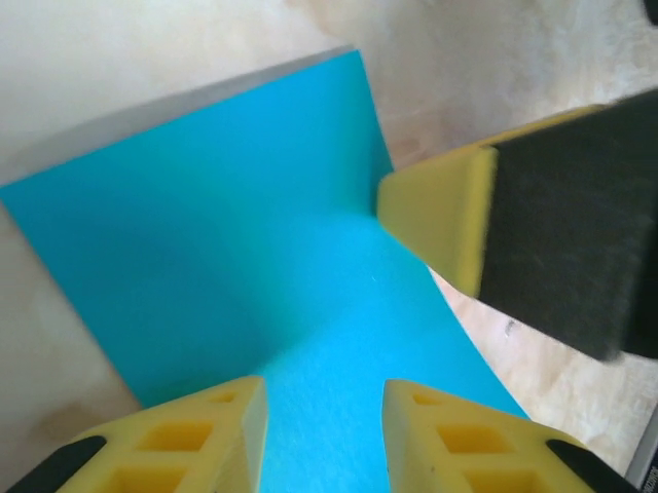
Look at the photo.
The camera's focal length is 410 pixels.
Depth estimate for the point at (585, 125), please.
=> Approximately 2.6 inches.
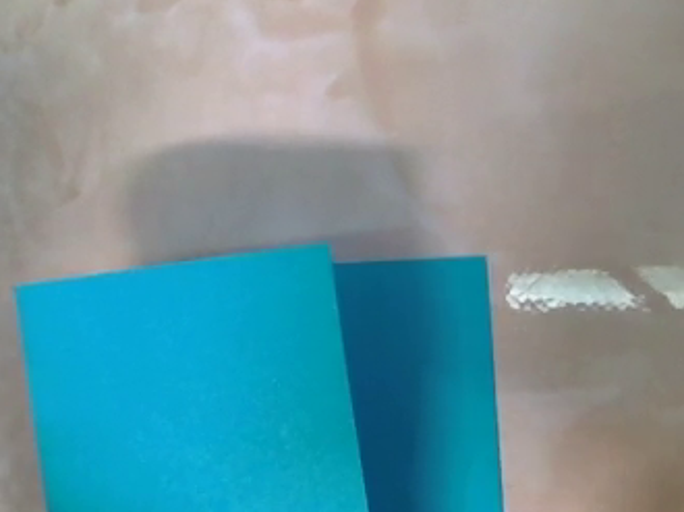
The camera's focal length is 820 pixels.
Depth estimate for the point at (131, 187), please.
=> Approximately 7.1 inches.
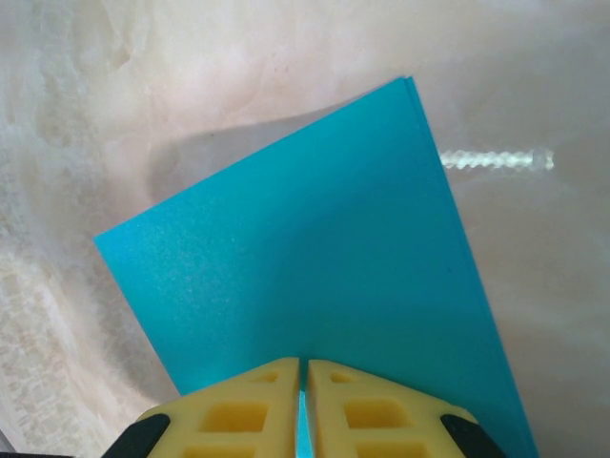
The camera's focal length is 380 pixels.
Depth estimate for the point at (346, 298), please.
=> Approximately 3.1 inches.
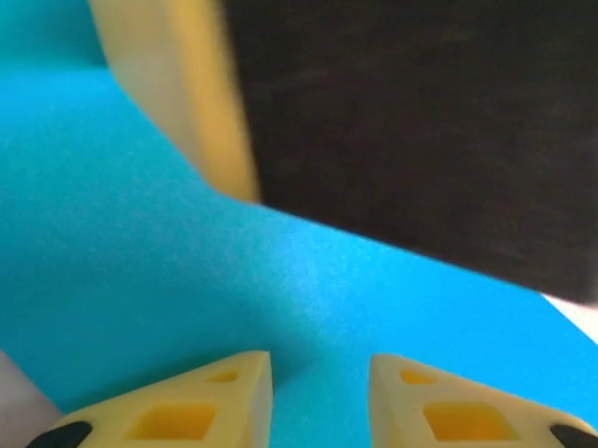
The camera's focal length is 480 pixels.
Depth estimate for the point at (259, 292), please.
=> Approximately 3.8 inches.
